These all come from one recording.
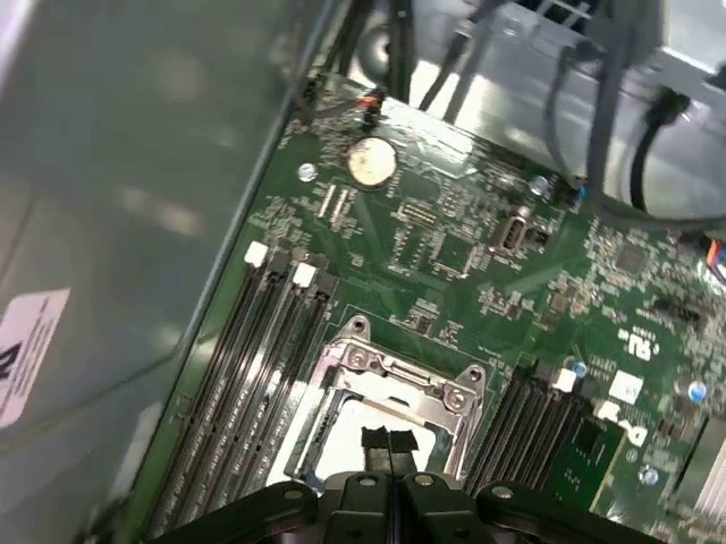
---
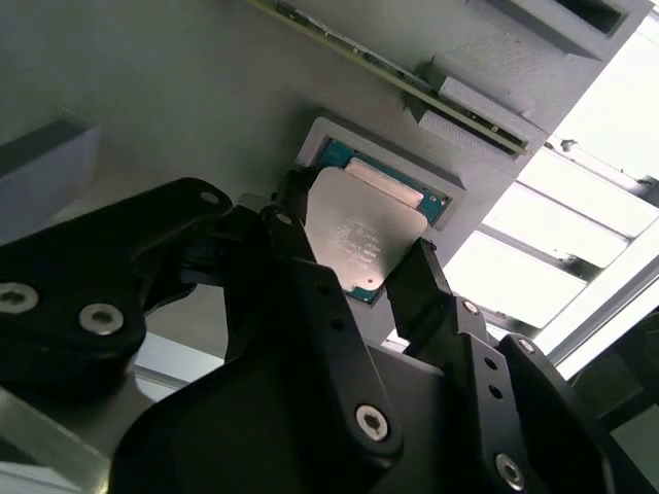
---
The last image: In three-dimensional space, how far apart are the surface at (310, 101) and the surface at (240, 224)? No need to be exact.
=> ~2 inches
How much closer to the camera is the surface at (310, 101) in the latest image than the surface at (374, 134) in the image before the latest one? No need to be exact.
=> 2 inches
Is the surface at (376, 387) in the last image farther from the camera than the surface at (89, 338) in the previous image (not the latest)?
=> No
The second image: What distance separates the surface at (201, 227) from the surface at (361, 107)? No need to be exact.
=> ~3 inches
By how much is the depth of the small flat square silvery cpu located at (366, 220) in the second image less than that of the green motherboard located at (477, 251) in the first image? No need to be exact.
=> 2 inches
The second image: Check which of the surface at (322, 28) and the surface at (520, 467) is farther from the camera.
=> The surface at (322, 28)
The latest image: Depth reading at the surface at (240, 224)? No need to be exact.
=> ~4 inches
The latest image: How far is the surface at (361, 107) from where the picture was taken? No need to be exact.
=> ~5 inches
